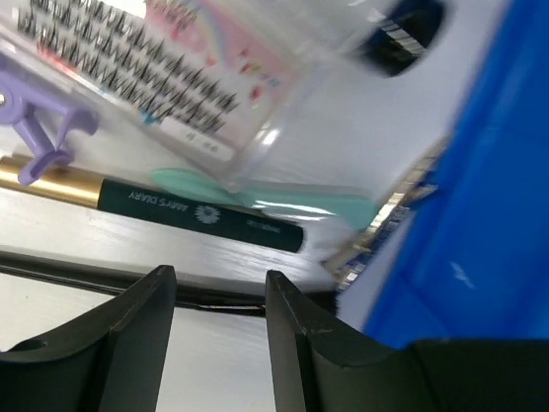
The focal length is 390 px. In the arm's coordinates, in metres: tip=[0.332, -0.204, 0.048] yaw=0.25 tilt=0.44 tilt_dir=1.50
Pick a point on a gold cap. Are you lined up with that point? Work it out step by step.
Gold cap: pixel (57, 180)
Where the gripper would land: (210, 241)
Error right in the picture ≈ -0.060 m
Error up in the picture ≈ 0.031 m
Picture right, in the arm's axes = (cos(yaw), sin(yaw)) = (cos(0.25), sin(0.25)) = (0.969, 0.247)
Picture up, in the arm's axes = (-sin(yaw), cos(yaw)) = (-0.247, 0.969)
Move = error right × picture right + error up × picture up = -0.060 × (0.969, 0.247) + 0.031 × (-0.247, 0.969) = (-0.066, 0.015) m
New position = tip + move = (0.332, -0.204) + (-0.066, 0.015) = (0.266, -0.189) m
Distance to move = √((-0.066)² + 0.015²) = 0.068 m
Lined up (within 0.02 m)? 0.068 ≥ 0.02, so no
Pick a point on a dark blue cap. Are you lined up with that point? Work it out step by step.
Dark blue cap: pixel (406, 31)
Where the gripper would land: (210, 241)
Error right in the picture ≈ 0.063 m
Error up in the picture ≈ 0.085 m
Picture right, in the arm's axes = (cos(yaw), sin(yaw)) = (cos(0.25), sin(0.25)) = (0.969, 0.247)
Picture up, in the arm's axes = (-sin(yaw), cos(yaw)) = (-0.247, 0.969)
Move = error right × picture right + error up × picture up = 0.063 × (0.969, 0.247) + 0.085 × (-0.247, 0.969) = (0.040, 0.098) m
New position = tip + move = (0.332, -0.204) + (0.040, 0.098) = (0.372, -0.106) m
Distance to move = √(0.040² + 0.098²) = 0.106 m
Lined up (within 0.02 m)? 0.106 ≥ 0.02, so no
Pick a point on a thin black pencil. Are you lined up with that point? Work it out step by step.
Thin black pencil: pixel (56, 271)
Where the gripper would land: (210, 241)
Error right in the picture ≈ -0.072 m
Error up in the picture ≈ -0.015 m
Picture right, in the arm's axes = (cos(yaw), sin(yaw)) = (cos(0.25), sin(0.25)) = (0.969, 0.247)
Picture up, in the arm's axes = (-sin(yaw), cos(yaw)) = (-0.247, 0.969)
Move = error right × picture right + error up × picture up = -0.072 × (0.969, 0.247) + (-0.015) × (-0.247, 0.969) = (-0.066, -0.032) m
New position = tip + move = (0.332, -0.204) + (-0.066, -0.032) = (0.266, -0.236) m
Distance to move = √((-0.066)² + (-0.032)²) = 0.073 m
Lined up (within 0.02 m)? 0.073 ≥ 0.02, so no
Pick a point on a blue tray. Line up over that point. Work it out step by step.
Blue tray: pixel (480, 191)
Where the gripper would land: (210, 241)
Error right in the picture ≈ 0.108 m
Error up in the picture ≈ 0.028 m
Picture right, in the arm's axes = (cos(yaw), sin(yaw)) = (cos(0.25), sin(0.25)) = (0.969, 0.247)
Picture up, in the arm's axes = (-sin(yaw), cos(yaw)) = (-0.247, 0.969)
Move = error right × picture right + error up × picture up = 0.108 × (0.969, 0.247) + 0.028 × (-0.247, 0.969) = (0.098, 0.054) m
New position = tip + move = (0.332, -0.204) + (0.098, 0.054) = (0.430, -0.150) m
Distance to move = √(0.098² + 0.054²) = 0.112 m
Lined up to begin with (within 0.02 m)? 0.112 ≥ 0.02, so no
